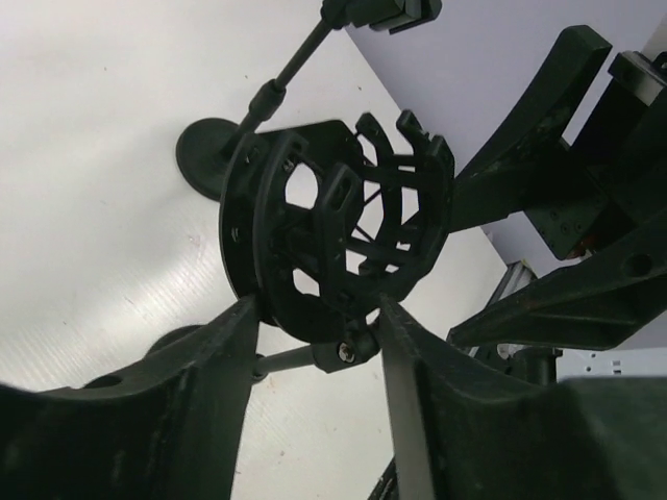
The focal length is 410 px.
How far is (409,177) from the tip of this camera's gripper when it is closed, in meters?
0.078

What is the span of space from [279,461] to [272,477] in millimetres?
16

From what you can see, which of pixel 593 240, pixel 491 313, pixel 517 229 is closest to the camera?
pixel 491 313

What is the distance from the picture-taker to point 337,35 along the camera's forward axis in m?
0.705

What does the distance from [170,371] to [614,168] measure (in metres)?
0.193

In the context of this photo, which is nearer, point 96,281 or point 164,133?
point 96,281

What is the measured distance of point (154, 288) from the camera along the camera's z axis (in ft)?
1.346

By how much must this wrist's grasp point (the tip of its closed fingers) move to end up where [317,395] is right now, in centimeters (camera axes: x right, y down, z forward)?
(-1.6, 14.5, 32.7)

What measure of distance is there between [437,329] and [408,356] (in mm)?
560

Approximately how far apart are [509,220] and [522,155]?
2.080 feet

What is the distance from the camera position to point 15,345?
334mm

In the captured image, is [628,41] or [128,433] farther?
[628,41]

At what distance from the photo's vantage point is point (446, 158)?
181mm

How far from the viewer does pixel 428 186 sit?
0.614ft

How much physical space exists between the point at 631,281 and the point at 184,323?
1.249 ft

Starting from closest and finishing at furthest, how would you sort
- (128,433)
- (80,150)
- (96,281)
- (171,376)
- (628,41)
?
1. (128,433)
2. (171,376)
3. (96,281)
4. (80,150)
5. (628,41)

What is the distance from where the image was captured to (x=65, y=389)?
0.225ft

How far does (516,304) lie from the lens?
0.554 feet

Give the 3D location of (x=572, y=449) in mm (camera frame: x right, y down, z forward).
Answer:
(20, 16, 34)

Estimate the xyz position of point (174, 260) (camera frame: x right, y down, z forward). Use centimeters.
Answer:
(-17.1, 0.6, 43.0)

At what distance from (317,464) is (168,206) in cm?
32.8

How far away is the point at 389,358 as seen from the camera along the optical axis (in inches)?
4.54

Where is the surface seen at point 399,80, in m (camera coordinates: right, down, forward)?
(0.118, -0.325, 0.757)

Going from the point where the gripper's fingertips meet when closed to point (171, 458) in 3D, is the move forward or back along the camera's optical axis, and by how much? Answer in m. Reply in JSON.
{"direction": "back", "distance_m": 0.081}

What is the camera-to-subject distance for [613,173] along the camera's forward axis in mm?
179

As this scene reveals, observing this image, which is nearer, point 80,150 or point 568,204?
point 568,204

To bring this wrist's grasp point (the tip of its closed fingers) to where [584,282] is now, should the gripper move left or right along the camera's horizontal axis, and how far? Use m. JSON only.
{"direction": "right", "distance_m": 0.102}
